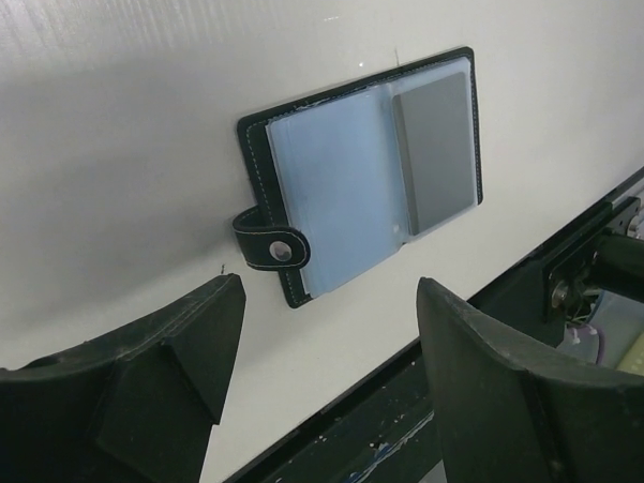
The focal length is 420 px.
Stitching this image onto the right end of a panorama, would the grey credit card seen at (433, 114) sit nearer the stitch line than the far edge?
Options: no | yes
no
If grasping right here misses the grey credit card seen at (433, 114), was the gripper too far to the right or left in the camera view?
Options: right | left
left
